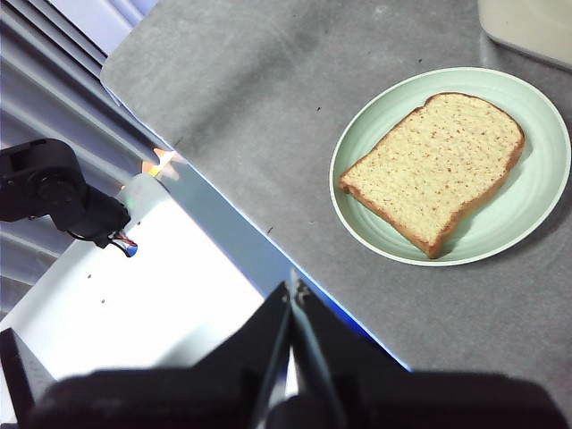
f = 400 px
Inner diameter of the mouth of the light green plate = 19.0 centimetres
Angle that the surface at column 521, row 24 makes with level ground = 84 degrees
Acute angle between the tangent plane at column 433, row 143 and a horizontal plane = 3 degrees
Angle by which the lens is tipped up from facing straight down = 36 degrees
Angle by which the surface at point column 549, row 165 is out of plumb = 48 degrees
